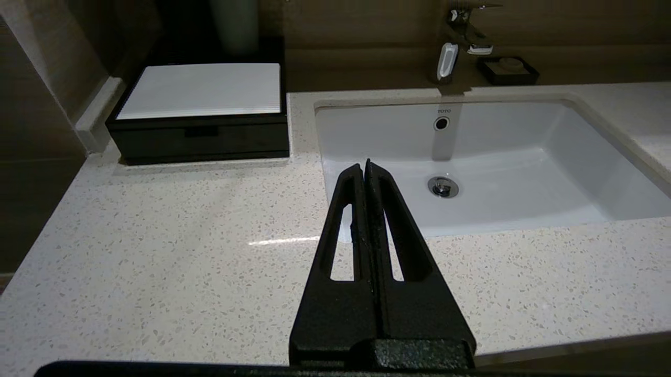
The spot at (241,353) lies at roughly 29.0cm from the camera.
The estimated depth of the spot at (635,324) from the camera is 31.9cm.
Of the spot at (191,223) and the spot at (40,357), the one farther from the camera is the spot at (191,223).
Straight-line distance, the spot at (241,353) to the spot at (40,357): 16.5cm.
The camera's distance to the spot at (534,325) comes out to 31.3cm.
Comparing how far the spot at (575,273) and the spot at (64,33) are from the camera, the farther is the spot at (64,33).
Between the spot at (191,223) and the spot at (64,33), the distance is 29.1cm.
